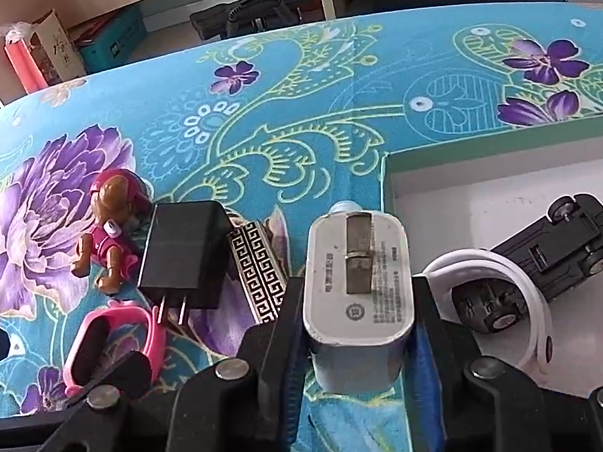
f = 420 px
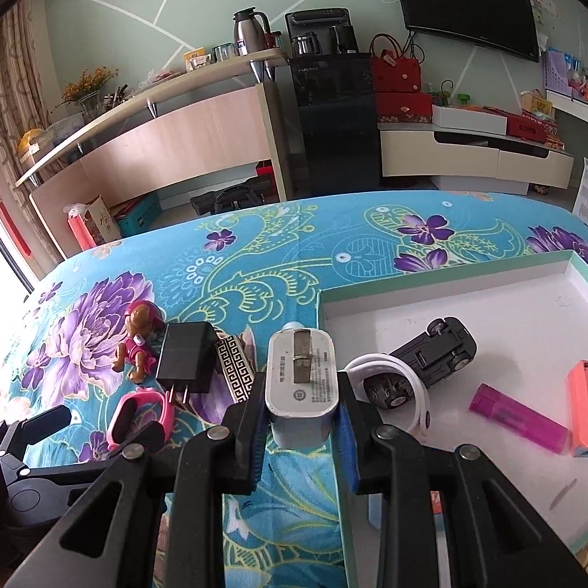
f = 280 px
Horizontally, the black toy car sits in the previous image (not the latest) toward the right.
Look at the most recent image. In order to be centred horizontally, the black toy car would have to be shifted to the left.
